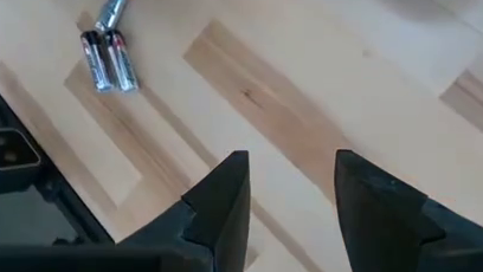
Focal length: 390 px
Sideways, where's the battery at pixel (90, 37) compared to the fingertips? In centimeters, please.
Left by 13.8 cm
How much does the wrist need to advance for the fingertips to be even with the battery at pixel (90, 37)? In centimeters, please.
Approximately 20.6 cm
